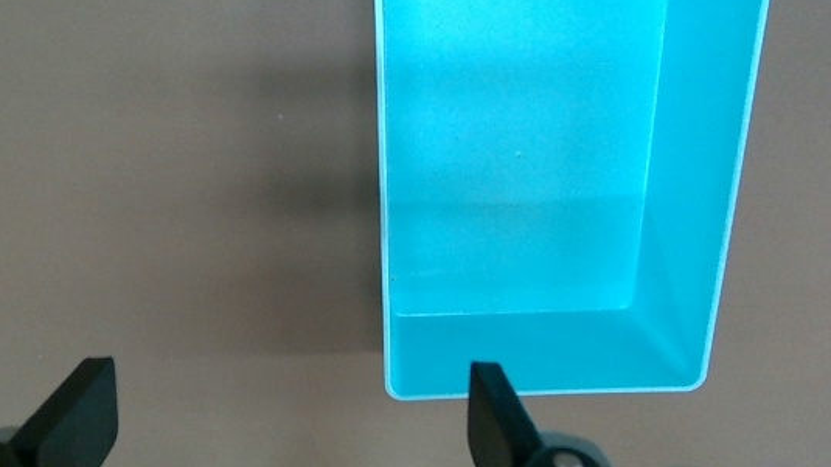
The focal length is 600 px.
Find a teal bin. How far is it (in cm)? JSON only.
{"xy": [567, 90], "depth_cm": 48.1}
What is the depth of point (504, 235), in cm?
52.1
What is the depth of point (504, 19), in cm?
46.6
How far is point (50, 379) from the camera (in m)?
0.57
